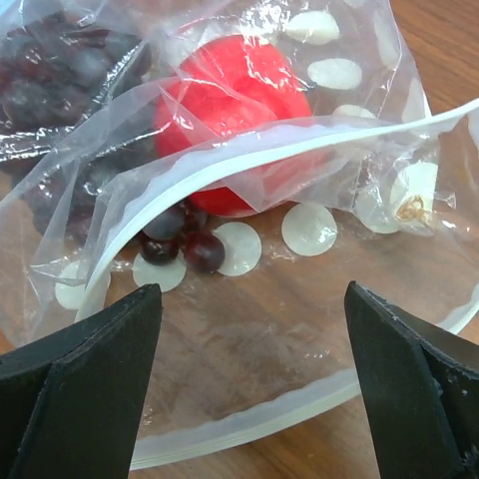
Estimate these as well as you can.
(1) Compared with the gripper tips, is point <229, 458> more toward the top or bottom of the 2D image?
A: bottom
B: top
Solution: A
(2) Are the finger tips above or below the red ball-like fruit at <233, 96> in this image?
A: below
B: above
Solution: A
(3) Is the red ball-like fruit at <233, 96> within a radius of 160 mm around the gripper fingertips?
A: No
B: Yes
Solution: B
